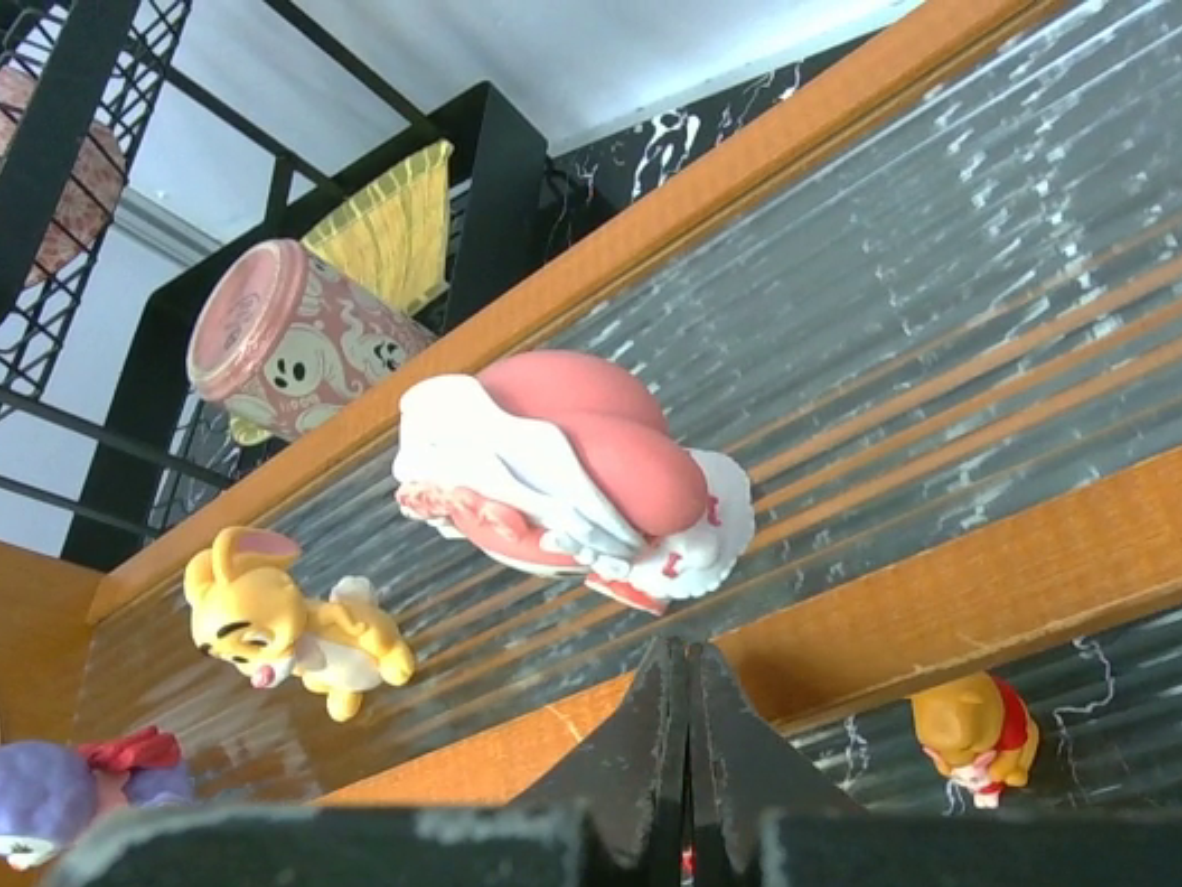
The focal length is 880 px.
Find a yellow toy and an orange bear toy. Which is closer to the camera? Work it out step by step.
Yellow toy: pixel (296, 623), depth: about 19.5 cm
Orange bear toy: pixel (974, 735), depth: about 22.8 cm
Compare the depths: 19.5 < 22.8
Answer: yellow toy
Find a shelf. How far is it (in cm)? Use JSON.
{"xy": [1136, 505], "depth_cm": 12.6}
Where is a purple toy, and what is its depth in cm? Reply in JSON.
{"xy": [27, 796], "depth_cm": 21.5}
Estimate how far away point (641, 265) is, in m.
0.219
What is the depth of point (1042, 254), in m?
0.161
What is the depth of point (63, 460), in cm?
71.4
